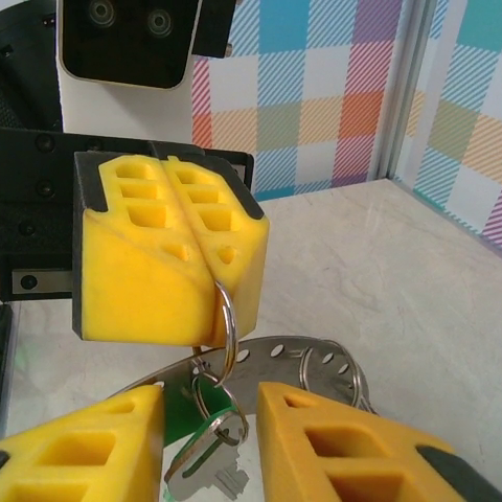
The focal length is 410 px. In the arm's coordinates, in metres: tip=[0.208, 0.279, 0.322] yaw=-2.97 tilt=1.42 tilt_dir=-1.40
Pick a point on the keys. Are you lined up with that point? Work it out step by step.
Keys: pixel (206, 460)
Spot straight below the gripper: (210, 419)
Gap right in the image ≈ -0.002 m
Gap up in the image ≈ -0.004 m
Image right, in the arm's axes = (cos(yaw), sin(yaw)) = (cos(-2.97), sin(-2.97)) = (-0.985, -0.171)
Image up, in the arm's axes = (-sin(yaw), cos(yaw)) = (0.171, -0.985)
Move = gap right × image right + gap up × image up = -0.002 × (-0.985, -0.171) + (-0.004) × (0.171, -0.985) = (0.001, 0.004) m
New position = tip + move = (0.208, 0.279) + (0.001, 0.004) = (0.209, 0.283) m
Length of the move = √(0.001² + 0.004²) = 0.004 m
Lined up (within 0.02 m)? 0.004 < 0.02, so yes
